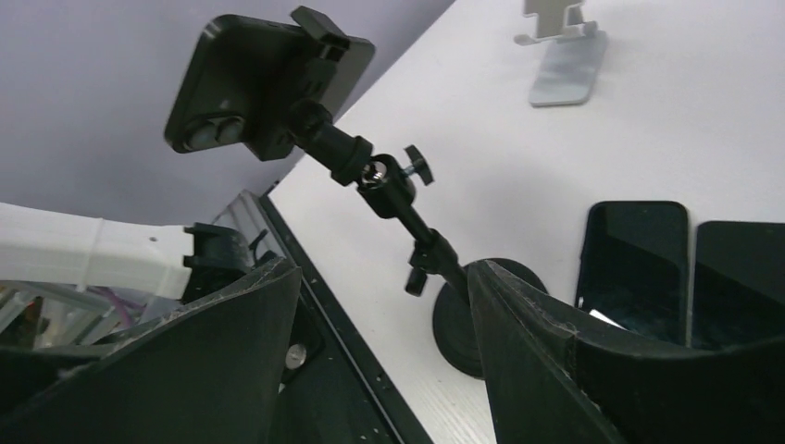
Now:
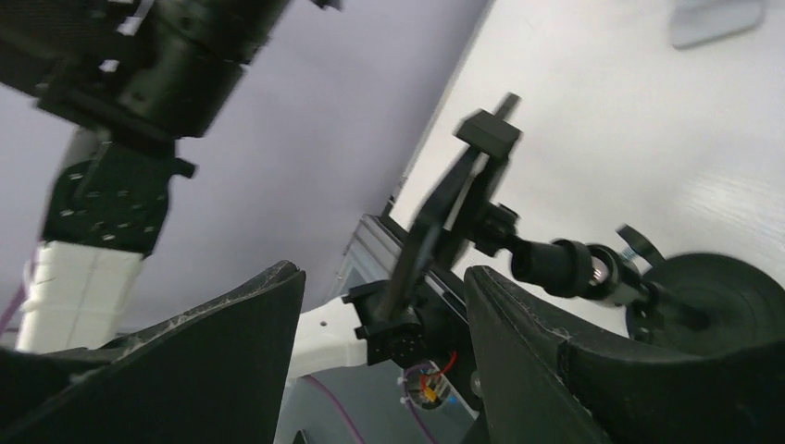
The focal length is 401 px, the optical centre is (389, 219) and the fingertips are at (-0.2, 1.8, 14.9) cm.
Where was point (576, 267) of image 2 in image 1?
[354, 151]
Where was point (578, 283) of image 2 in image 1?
[350, 165]
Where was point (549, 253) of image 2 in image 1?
[337, 134]
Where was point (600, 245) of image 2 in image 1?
[389, 155]
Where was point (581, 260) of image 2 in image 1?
[361, 147]
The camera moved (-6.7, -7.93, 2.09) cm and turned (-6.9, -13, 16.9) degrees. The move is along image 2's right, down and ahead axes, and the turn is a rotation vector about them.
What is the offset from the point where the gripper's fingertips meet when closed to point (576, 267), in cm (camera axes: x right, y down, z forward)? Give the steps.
Same point in image 1: (354, 151)
Lens distortion: small
Without the rotation = (354, 151) rotated by (6.9, 13, -16.9) degrees = (418, 101)
Shift in y = 101 − 267 = -166 px
Pixels from centre = 101 − 219 = -118 px
Depth = (focal length × move down − pixels from centre × move ahead) / shift = (401 × (-7.93) − (-118) × 2.09) / (-166) = (-3179.93 − (-246.62)) / (-166) = -2933.31 / (-166) = 17.7 cm
Right of the camera = (x − centre x) × depth / focal length = (576 − 389) × 17.7 / 401 = 8.3 cm
Down from the camera = (y − centre y) × depth / focal length = (267 − 219) × 17.7 / 401 = 2.1 cm
Offset = (right, down, depth) − fingertips = (8.3, 2.1, 17.7) − (-0.2, 1.8, 14.9) = (8.5, 0.3, 2.8) cm
Between the fingers? no
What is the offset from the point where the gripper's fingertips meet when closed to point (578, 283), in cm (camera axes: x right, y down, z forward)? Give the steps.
Same point in image 1: (350, 165)
Lens distortion: small
Without the rotation = (350, 165) rotated by (6.9, 13, -16.9) degrees = (419, 116)
Shift in y = 116 − 283 = -167 px
Pixels from centre = 116 − 219 = -103 px
Depth = (focal length × move down − pixels from centre × move ahead) / shift = (401 × (-7.93) − (-103) × 2.09) / (-167) = (-3179.93 − (-215.27)) / (-167) = -2964.66 / (-167) = 17.8 cm
Right of the camera = (x − centre x) × depth / focal length = (578 − 389) × 17.8 / 401 = 8.4 cm
Down from the camera = (y − centre y) × depth / focal length = (283 − 219) × 17.8 / 401 = 2.8 cm
Offset = (right, down, depth) − fingertips = (8.4, 2.8, 17.8) − (-0.2, 1.8, 14.9) = (8.6, 1.0, 2.9) cm
Between the fingers? no
